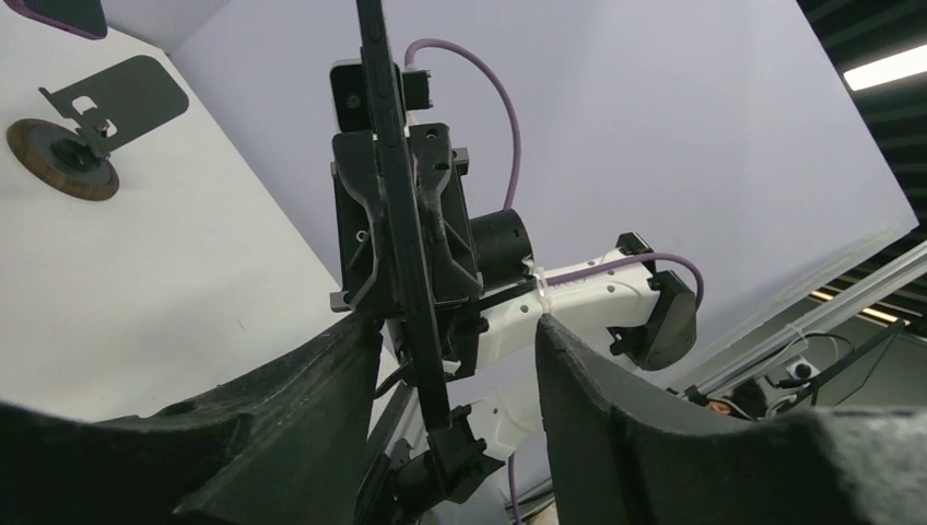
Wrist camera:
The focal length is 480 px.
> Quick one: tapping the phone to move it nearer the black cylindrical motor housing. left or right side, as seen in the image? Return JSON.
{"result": "left"}
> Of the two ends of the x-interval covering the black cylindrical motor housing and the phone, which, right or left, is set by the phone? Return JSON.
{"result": "left"}
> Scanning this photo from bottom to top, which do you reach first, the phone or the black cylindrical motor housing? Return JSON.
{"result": "the black cylindrical motor housing"}
